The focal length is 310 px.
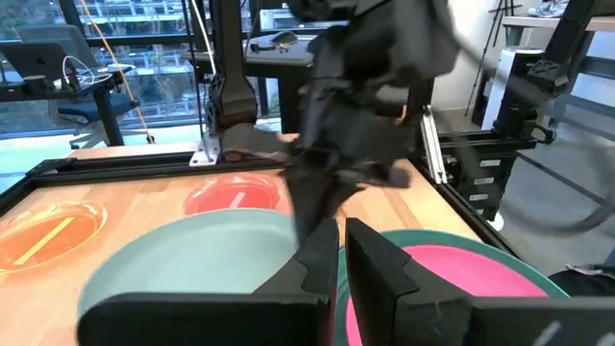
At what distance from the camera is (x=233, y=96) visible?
0.527 m

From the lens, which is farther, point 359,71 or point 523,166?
point 523,166

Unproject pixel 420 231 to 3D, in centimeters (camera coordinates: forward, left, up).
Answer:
(37.6, -13.4, -6.6)

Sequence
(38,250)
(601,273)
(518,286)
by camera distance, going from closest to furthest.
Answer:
(518,286)
(38,250)
(601,273)

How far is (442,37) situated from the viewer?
8.90 inches

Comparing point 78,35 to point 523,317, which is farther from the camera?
point 78,35

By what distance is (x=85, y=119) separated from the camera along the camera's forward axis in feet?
7.705

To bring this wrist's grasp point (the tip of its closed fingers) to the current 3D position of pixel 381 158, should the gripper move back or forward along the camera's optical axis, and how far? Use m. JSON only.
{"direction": "forward", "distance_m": 0.130}

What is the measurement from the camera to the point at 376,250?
0.257ft

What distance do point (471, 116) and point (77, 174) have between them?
3523 mm

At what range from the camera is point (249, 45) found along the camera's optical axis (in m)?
1.014

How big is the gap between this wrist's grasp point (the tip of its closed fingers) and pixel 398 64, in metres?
0.164

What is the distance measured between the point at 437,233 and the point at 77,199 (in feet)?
1.883

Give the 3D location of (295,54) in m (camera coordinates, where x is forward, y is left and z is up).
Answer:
(0.930, 0.044, 0.366)

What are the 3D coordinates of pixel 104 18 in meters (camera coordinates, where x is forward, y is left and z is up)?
(2.577, 1.726, 1.321)

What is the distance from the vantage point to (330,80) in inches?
10.50

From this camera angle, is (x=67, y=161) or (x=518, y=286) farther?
(x=67, y=161)

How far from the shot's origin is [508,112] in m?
0.651

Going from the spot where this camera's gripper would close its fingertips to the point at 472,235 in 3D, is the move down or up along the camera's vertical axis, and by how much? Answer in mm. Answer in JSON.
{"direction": "down", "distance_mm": 65}

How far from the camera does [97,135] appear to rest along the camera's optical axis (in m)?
2.396

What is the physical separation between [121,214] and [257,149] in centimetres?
36.6

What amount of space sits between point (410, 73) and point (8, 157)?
10.875 feet

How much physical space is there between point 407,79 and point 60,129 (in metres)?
3.264

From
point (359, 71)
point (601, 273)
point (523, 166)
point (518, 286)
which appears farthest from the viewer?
point (523, 166)

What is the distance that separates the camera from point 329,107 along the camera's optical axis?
26.1 centimetres

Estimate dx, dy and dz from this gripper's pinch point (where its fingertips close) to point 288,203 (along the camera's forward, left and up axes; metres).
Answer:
(0.398, 0.045, -0.025)

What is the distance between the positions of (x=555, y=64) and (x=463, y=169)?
24.5 cm
